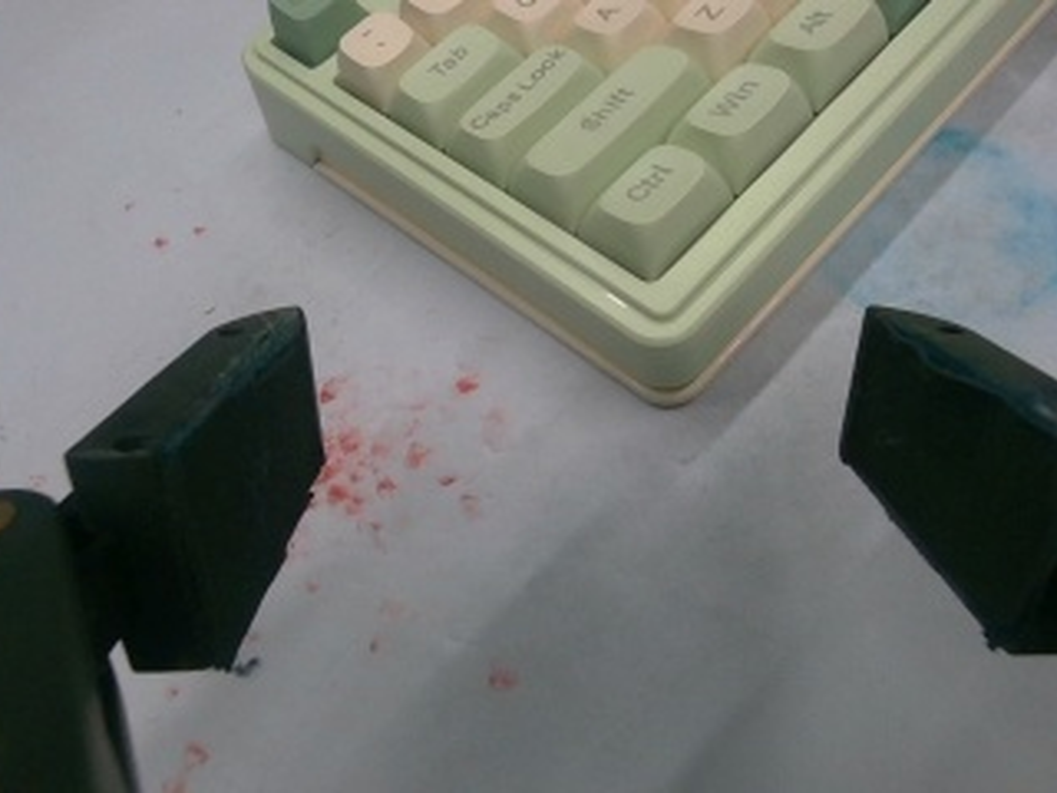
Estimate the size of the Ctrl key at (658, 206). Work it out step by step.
Actual span ≈ 2.2 cm
Endpoints: (609, 256), (702, 162)
Span in the image = sqrt((702 - 609)^2 + (256 - 162)^2) = 132 px
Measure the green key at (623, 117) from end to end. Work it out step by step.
Actual span ≈ 4.0 cm
Endpoints: (535, 205), (685, 56)
Span in the image = sqrt((685 - 535)^2 + (205 - 56)^2) = 211 px
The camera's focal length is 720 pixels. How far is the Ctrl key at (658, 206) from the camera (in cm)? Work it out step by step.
Distance = focal length * actual span / span in the image = 720 * 2.2 / 132 = 12.0 cm
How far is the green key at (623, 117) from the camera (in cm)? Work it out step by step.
Distance = focal length * actual span / span in the image = 720 * 4.0 / 211 = 13.6 cm
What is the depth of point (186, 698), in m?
0.13
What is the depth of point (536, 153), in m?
0.13
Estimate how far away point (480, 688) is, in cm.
11.9
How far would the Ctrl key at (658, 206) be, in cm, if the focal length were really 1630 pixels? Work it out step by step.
Distance = focal length * actual span / span in the image = 1630 * 2.2 / 132 = 27.2 cm
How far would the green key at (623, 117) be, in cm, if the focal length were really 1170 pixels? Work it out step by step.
Distance = focal length * actual span / span in the image = 1170 * 4.0 / 211 = 22.2 cm
